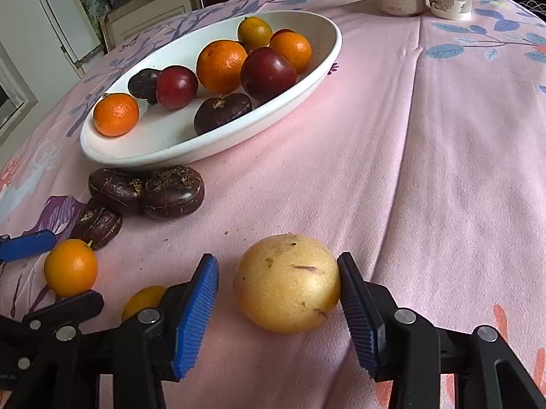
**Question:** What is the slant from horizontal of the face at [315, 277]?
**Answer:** Roughly 36°

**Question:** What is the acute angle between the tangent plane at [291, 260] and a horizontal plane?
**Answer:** Roughly 17°

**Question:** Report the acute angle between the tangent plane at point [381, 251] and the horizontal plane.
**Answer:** Roughly 0°

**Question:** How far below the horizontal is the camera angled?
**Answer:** Roughly 49°

